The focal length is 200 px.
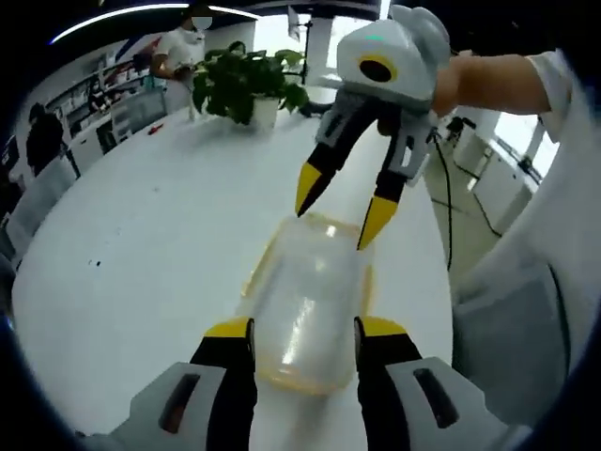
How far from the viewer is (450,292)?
0.25 metres

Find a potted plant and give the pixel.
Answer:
(247,80)

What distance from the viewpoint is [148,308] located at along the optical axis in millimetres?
188

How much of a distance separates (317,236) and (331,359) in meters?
0.18

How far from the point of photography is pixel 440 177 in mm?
2275

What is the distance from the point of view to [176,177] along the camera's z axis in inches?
14.84

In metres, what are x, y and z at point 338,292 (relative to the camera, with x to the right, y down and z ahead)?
(0.043, 0.086, 0.245)

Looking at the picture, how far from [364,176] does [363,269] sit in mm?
254

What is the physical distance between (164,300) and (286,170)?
343 millimetres

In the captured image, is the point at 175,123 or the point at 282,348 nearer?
the point at 282,348

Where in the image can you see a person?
(193, 42)

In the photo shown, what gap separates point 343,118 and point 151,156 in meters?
0.59

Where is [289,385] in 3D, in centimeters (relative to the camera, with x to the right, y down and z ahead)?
(-1.7, 16.9, 16.1)

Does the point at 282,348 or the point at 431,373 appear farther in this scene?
the point at 282,348

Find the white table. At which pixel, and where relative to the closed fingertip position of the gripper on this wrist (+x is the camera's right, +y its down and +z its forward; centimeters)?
(141, 244), offset (-27.3, -1.9, 12.5)

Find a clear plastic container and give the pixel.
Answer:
[304,302]

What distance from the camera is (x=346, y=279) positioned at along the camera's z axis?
10.22 inches

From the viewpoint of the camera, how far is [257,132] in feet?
1.82

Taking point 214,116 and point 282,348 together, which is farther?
point 214,116

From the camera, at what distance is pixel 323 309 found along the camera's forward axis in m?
0.23

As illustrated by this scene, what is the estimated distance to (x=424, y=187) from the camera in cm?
45.4
